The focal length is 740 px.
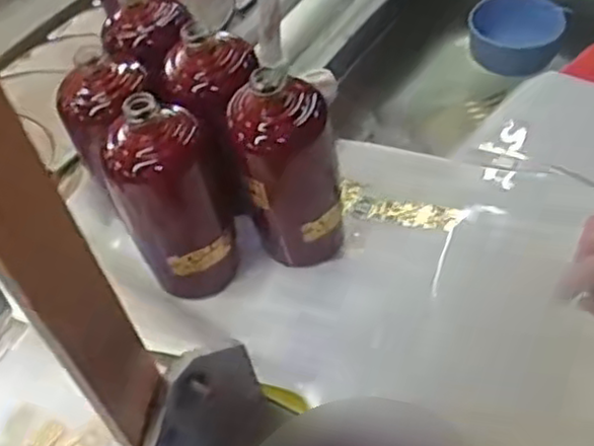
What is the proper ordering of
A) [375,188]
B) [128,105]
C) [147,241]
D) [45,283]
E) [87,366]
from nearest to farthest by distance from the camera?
[45,283] < [87,366] < [128,105] < [147,241] < [375,188]

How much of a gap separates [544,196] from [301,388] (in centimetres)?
29.1

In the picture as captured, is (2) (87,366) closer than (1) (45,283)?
No

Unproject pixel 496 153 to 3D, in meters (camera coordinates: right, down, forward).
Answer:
(0.198, -0.069, 0.730)

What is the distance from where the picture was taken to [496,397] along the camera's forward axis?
0.596 m

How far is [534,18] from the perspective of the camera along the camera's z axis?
38.18 inches

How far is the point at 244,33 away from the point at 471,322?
0.497 metres

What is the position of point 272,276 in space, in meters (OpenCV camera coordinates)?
(-0.022, 0.047, 0.652)

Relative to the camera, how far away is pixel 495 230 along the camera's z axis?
2.096 feet

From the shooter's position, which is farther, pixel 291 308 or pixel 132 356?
pixel 291 308

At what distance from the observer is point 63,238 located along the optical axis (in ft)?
1.128

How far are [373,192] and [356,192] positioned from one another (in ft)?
0.057

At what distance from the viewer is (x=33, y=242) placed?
0.328m

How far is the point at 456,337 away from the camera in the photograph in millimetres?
610

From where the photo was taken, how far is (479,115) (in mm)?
912

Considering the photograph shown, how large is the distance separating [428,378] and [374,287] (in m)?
0.088

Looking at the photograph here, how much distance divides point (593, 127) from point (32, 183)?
58.7 cm

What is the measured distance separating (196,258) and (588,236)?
11.97 inches

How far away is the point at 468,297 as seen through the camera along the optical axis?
0.613 meters

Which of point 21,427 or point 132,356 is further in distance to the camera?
point 21,427

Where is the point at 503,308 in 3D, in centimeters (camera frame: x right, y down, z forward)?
(17.0, 7.0, 60.7)

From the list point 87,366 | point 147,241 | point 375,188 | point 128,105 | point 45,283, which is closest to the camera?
point 45,283

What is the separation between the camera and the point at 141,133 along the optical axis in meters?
0.535
